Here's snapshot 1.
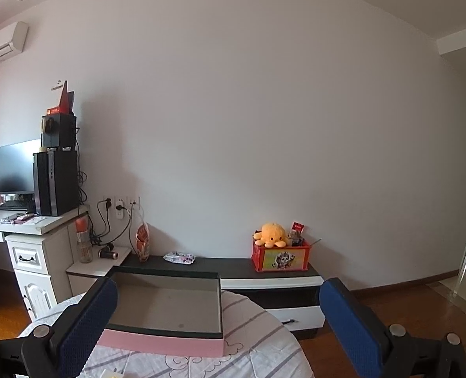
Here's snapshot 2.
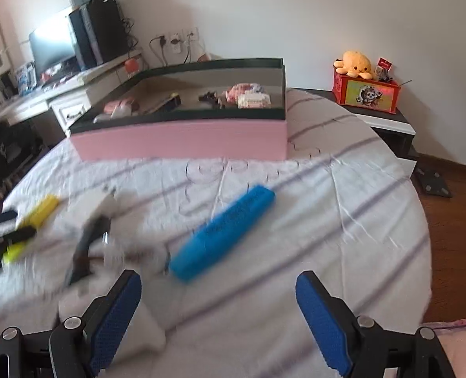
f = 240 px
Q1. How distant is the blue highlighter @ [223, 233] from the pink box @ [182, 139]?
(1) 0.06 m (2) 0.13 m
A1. (2)

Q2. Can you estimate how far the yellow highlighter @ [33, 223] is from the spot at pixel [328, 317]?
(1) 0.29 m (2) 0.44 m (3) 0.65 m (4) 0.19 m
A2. (1)

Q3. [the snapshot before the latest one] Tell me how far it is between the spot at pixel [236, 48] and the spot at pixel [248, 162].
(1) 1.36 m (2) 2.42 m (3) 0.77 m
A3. (3)

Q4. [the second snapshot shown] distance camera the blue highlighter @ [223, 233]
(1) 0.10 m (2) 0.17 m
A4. (2)

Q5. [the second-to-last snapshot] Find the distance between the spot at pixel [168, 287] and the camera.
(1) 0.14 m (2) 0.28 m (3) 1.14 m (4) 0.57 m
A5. (4)

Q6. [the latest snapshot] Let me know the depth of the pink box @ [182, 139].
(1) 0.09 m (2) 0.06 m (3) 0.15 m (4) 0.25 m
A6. (4)

